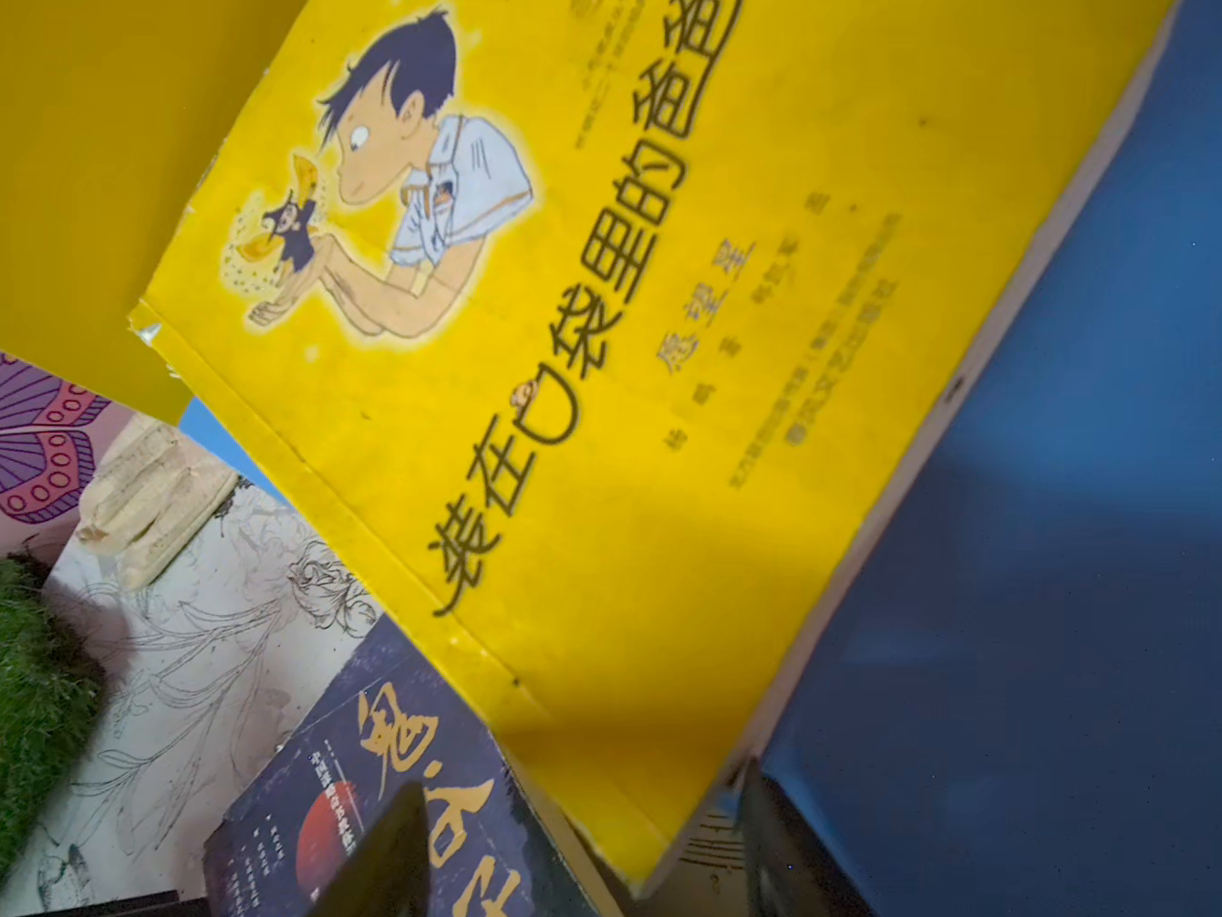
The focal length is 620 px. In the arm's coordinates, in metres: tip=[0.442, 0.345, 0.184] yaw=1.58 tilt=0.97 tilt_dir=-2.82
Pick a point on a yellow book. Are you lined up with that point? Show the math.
Yellow book: at (630, 213)
Spot straight below the gripper: (579, 815)
Error right in the image: about 0.020 m
Error up in the image: about 0.090 m
Image right, in the arm's axes = (cos(yaw), sin(yaw)) = (cos(1.58), sin(1.58)) = (-0.009, 1.000)
Image up, in the arm's axes = (-sin(yaw), cos(yaw)) = (-1.000, -0.009)
Move = error right * image right + error up * image up = 0.020 * (-0.009, 1.000) + 0.090 * (-1.000, -0.009) = (-0.090, 0.019) m
New position = tip + move = (0.442, 0.345) + (-0.090, 0.019) = (0.352, 0.364) m
Length of the move = sqrt((-0.090)^2 + 0.019^2) = 0.092 m
Lined up (within 0.02 m)? 0.092 >= 0.02, so no
